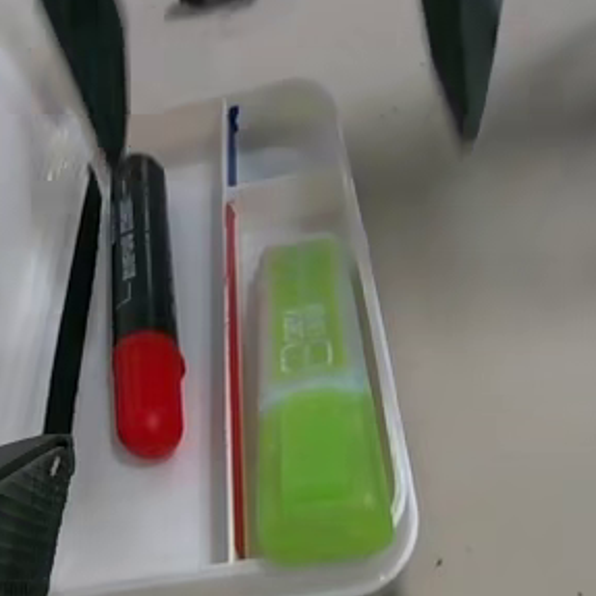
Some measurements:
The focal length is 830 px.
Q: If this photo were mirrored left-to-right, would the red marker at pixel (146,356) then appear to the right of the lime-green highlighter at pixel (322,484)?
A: yes
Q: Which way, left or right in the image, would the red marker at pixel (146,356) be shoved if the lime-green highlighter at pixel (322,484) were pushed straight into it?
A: left
